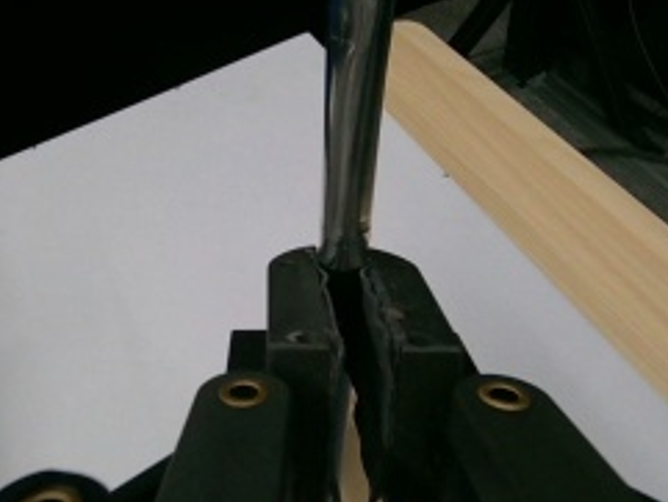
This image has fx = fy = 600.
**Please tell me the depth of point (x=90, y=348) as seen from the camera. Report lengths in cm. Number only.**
34.9

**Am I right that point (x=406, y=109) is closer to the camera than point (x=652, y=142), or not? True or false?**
true

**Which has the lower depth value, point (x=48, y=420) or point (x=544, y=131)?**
point (x=48, y=420)

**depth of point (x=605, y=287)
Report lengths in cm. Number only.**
37.1

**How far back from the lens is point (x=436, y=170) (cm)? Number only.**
40.8

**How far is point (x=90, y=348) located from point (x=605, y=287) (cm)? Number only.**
30.8

